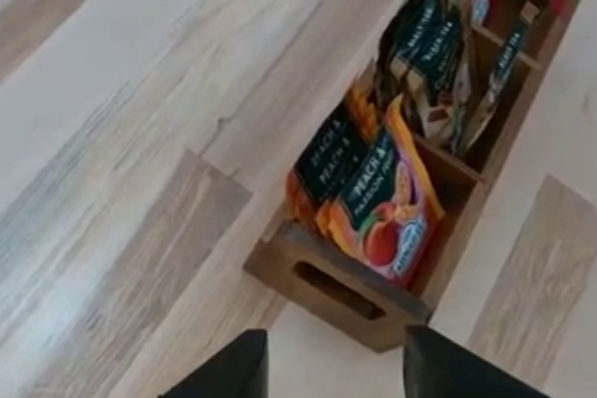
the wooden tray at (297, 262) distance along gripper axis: 126 millimetres
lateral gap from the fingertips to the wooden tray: left by 7 millimetres
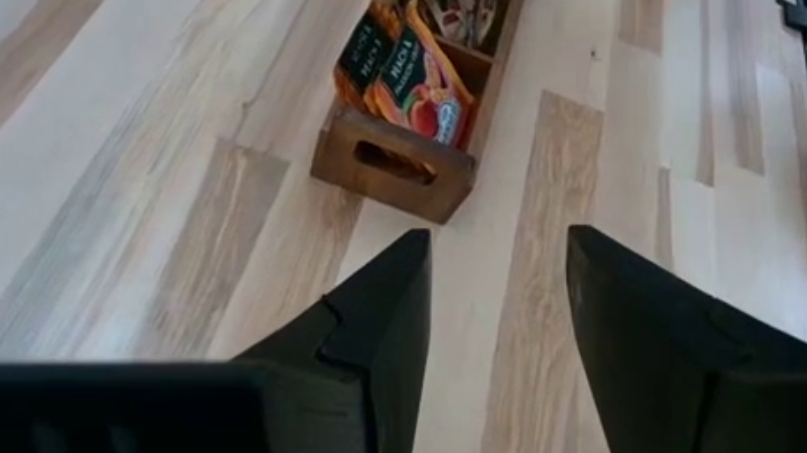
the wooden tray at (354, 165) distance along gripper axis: 171 millimetres
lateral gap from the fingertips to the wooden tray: left by 59 millimetres
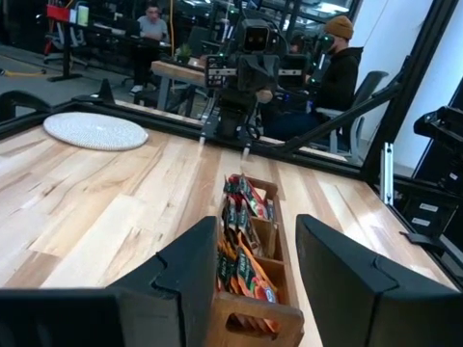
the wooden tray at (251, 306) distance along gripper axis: 86 millimetres
